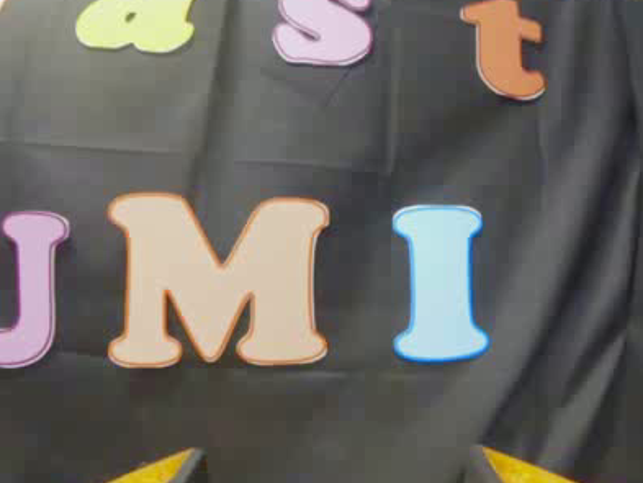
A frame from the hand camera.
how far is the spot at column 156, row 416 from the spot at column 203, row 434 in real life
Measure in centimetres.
Approximately 8.1 centimetres.
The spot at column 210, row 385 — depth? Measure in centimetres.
Approximately 78.4 centimetres.
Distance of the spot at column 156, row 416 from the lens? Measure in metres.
Approximately 0.768 metres.
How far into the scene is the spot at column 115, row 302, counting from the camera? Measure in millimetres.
Approximately 790 millimetres.
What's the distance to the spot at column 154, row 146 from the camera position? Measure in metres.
Approximately 0.841 metres.
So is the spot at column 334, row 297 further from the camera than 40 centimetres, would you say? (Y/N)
Y.
